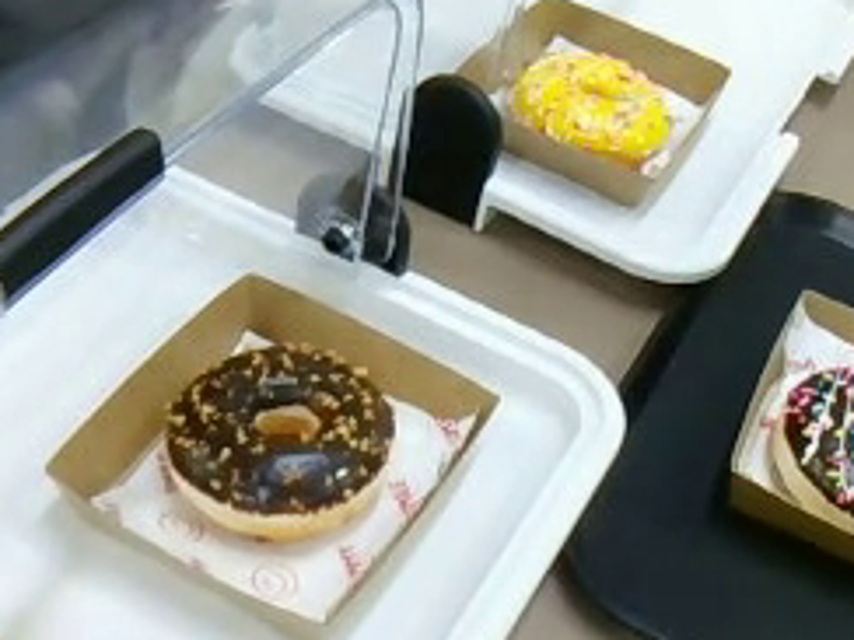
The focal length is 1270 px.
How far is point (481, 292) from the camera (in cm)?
63.1
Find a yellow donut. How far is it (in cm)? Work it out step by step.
Position in the image: (593, 106)
Endpoints: (520, 80), (667, 125)
Apparent size = sqrt((667 - 520)^2 + (125 - 80)^2) = 154 px
Physical size: about 8.8 cm
Depth = focal length * physical size / apparent size = 1270 * 8.8 / 154 = 72.6 cm
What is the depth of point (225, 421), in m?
0.506
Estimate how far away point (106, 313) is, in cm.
56.2
